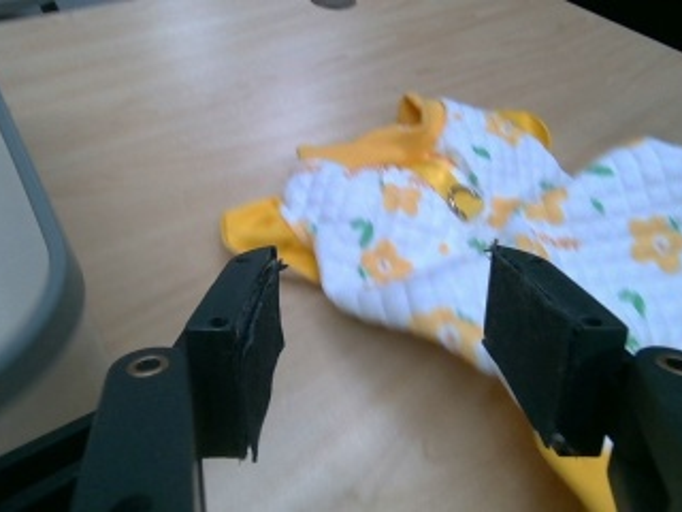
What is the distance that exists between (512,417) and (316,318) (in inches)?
3.88

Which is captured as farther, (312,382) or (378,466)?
(312,382)

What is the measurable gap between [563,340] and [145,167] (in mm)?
274

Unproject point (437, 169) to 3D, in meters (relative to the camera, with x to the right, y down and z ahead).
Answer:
(0.058, -0.052, 0.279)

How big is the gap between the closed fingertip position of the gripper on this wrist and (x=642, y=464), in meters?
0.063

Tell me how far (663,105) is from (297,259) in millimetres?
355

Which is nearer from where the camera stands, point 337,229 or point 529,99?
point 337,229

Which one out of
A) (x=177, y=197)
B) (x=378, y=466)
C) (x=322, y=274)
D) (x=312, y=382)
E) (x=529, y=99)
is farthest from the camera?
(x=529, y=99)

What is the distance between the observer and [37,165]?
0.915 ft

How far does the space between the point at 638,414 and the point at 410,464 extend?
0.450ft

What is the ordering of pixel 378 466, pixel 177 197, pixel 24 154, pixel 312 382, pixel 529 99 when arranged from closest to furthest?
pixel 24 154 → pixel 378 466 → pixel 312 382 → pixel 177 197 → pixel 529 99

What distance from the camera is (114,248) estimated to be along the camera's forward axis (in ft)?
0.796

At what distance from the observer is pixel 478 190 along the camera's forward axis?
0.277 metres

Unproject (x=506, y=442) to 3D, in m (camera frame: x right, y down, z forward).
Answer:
(0.069, 0.079, 0.194)

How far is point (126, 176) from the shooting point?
279mm

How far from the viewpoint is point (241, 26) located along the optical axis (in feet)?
1.373

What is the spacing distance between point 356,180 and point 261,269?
17.7cm

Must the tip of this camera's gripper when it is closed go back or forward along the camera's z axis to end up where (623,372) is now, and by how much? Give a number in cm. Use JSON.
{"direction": "back", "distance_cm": 4.4}

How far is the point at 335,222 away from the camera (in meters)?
0.240

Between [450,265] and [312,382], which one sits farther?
[450,265]

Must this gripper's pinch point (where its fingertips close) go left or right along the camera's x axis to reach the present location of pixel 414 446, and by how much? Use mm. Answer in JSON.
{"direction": "right", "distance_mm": 22}

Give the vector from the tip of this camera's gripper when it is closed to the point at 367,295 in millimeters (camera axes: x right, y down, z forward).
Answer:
(4, 11, 104)

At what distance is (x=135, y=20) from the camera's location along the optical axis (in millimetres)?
410

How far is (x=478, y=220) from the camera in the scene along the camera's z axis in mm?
263

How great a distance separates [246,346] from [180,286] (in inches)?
6.66

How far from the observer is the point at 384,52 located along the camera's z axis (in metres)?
0.410

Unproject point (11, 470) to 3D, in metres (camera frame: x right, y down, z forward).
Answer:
(-0.044, 0.028, 0.060)
